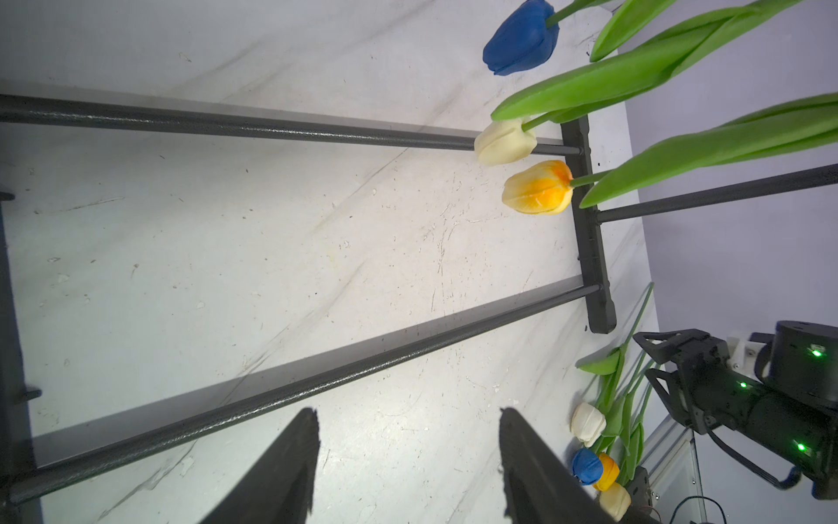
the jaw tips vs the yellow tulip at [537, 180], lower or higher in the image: Lower
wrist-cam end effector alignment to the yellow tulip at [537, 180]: Right 0.071 metres, then up 0.049 metres
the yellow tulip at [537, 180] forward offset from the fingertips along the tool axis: 0.106 metres
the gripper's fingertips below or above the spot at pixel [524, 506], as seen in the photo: Above
